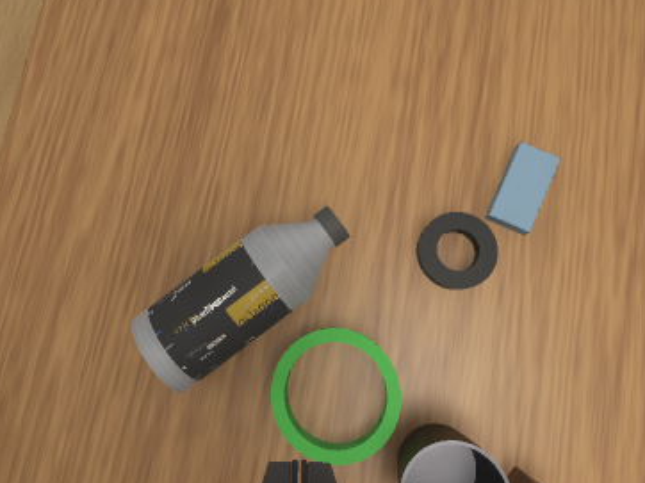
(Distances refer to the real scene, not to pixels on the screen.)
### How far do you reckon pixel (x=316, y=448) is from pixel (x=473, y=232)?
approximately 0.199 meters

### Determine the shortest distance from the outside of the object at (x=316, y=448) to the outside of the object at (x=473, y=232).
approximately 0.066 meters

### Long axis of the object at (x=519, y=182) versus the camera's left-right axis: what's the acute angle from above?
approximately 65°

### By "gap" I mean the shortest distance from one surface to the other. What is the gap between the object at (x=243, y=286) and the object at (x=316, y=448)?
approximately 0.020 meters

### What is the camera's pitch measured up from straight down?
approximately 7°

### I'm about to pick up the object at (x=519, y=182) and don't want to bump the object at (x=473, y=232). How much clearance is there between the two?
approximately 0.007 meters

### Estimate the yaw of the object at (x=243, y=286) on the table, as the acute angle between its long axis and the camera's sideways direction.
approximately 37°

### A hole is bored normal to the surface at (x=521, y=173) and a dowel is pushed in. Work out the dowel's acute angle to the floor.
approximately 89°

